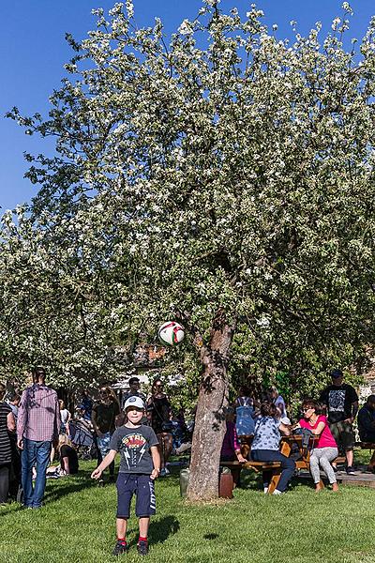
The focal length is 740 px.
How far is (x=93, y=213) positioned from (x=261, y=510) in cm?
502

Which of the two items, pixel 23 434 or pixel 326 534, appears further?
pixel 23 434

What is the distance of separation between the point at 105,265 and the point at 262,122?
3.36 m

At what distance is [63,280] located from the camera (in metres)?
11.3

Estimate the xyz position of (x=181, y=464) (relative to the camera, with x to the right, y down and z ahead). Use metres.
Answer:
(-0.15, 4.50, 18.27)

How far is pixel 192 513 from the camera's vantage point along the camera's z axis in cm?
1033

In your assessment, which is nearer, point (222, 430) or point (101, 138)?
point (222, 430)

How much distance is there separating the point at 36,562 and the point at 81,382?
65.8 feet

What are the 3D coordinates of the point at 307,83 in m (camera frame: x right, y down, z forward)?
(2.07, -3.41, 12.79)

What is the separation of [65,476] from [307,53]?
32.8ft

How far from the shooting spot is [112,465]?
14.6 metres

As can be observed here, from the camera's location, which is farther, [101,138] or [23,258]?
[101,138]

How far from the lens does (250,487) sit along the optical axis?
536 inches

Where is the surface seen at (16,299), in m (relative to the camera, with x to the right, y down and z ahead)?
(-2.67, 0.28, 11.60)

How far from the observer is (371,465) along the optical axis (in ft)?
49.3

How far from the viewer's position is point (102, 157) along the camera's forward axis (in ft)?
40.7

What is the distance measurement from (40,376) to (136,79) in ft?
17.5

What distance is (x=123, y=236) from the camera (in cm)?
1109

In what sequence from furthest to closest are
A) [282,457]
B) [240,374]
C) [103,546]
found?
1. [240,374]
2. [282,457]
3. [103,546]

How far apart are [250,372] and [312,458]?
7459 mm

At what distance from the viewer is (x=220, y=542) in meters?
8.57

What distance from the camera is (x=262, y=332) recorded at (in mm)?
10688

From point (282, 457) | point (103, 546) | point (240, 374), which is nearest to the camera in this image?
point (103, 546)
